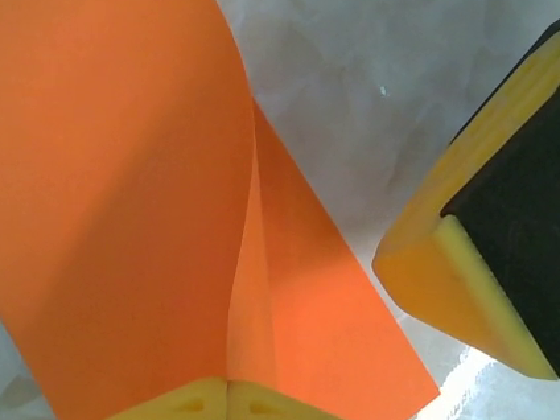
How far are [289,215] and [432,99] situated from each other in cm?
6.0

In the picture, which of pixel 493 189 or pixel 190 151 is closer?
pixel 493 189

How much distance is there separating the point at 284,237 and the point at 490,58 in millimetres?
91

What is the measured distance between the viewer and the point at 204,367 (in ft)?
0.466

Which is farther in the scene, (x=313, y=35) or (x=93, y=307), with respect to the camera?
(x=313, y=35)

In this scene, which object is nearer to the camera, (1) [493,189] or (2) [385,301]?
(1) [493,189]

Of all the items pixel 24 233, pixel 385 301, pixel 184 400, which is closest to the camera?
pixel 184 400

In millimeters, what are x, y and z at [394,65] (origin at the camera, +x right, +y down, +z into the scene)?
(35, -45, 168)

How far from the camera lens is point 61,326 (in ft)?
0.441

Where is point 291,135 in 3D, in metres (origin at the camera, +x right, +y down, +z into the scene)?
(0.003, -0.022, 0.157)

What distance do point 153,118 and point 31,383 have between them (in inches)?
3.16

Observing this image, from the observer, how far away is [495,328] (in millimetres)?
87

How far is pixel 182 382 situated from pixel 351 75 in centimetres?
10.4

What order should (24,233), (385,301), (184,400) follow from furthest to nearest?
(385,301)
(24,233)
(184,400)

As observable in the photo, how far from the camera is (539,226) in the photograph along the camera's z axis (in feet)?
0.264

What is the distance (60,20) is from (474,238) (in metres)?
0.127

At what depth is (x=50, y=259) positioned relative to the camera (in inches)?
5.35

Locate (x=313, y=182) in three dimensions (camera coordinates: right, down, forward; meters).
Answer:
(0.010, -0.008, 0.157)

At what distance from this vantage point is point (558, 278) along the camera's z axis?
0.266 feet

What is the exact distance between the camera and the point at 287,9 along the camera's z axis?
0.162 m

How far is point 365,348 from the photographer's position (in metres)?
0.153

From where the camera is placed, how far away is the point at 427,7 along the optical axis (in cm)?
17.3

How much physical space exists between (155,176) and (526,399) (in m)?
0.129
